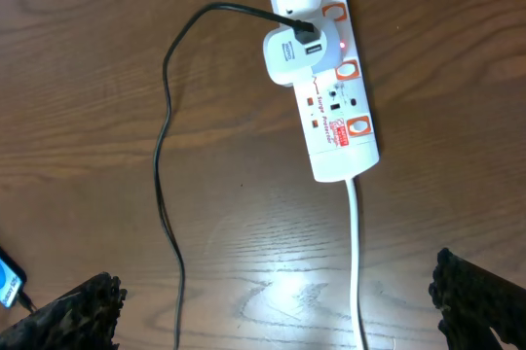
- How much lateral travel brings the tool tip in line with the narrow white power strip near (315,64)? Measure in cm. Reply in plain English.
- My estimate is 4.3 cm to the right.
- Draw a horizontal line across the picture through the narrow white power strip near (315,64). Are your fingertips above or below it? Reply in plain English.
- The fingertips appear below the narrow white power strip near (315,64) in the picture.
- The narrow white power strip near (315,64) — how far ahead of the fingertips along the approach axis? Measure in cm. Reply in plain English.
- About 21.5 cm, forward only.
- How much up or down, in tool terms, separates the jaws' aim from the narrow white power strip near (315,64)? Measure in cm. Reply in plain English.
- Just 4.4 cm up.
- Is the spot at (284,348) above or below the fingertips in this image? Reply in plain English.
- The spot at (284,348) appears below the fingertips in the image.
